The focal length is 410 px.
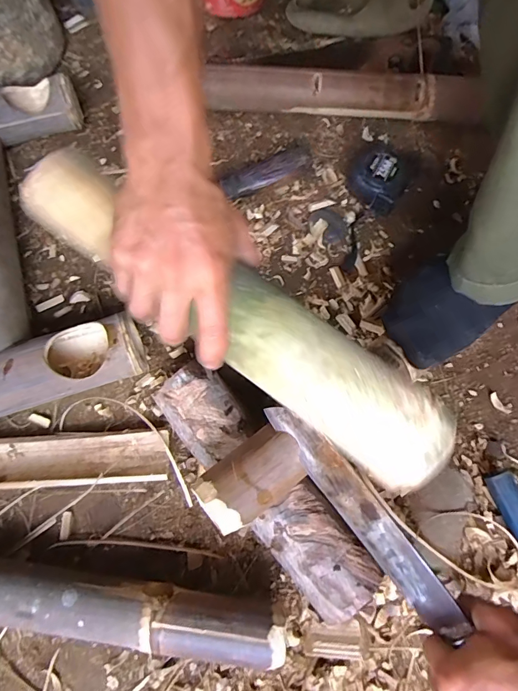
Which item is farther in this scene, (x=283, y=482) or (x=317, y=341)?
(x=283, y=482)

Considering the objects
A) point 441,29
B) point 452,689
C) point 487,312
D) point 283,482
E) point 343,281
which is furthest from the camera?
point 441,29

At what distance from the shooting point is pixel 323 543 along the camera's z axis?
36.7cm

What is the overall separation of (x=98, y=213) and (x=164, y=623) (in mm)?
330

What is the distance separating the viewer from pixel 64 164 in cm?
30.0

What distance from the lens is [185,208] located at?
0.263m

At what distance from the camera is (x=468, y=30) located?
0.696m

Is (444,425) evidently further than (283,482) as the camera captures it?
No

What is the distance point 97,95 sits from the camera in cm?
64.1

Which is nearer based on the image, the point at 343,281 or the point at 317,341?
the point at 317,341

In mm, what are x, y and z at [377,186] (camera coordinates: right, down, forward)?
(156, -210, 540)

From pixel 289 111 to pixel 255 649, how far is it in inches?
26.24

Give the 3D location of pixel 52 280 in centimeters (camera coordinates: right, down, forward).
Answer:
(-25.9, -8.2, 51.4)

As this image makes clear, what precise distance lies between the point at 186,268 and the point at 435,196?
464mm

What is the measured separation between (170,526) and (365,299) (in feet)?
1.135

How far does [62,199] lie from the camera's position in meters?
0.299

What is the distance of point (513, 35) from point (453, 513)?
0.393 meters

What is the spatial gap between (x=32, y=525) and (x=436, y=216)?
0.620 metres

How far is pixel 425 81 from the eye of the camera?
0.596 meters

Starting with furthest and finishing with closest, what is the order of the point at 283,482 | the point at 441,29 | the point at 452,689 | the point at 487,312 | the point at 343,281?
the point at 441,29 → the point at 343,281 → the point at 487,312 → the point at 283,482 → the point at 452,689

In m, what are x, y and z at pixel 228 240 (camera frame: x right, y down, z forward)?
(-0.021, -0.073, 0.284)

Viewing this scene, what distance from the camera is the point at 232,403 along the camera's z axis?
41.1 cm

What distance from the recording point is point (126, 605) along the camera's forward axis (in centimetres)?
34.5
